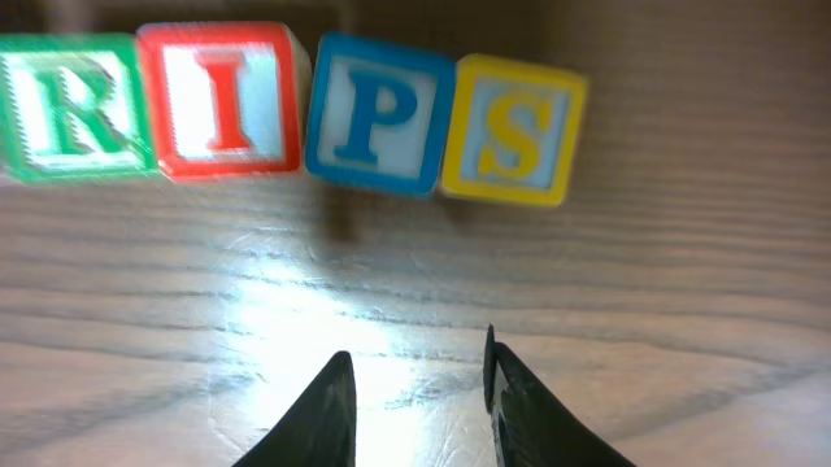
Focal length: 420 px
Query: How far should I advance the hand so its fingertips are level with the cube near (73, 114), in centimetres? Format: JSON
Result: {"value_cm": 1.4}
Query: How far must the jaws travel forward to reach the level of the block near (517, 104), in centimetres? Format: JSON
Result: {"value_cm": 2.4}
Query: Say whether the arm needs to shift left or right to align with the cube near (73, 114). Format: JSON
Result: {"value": "left"}
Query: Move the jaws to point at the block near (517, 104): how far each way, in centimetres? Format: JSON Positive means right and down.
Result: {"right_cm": 2.3, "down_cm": -5.8}
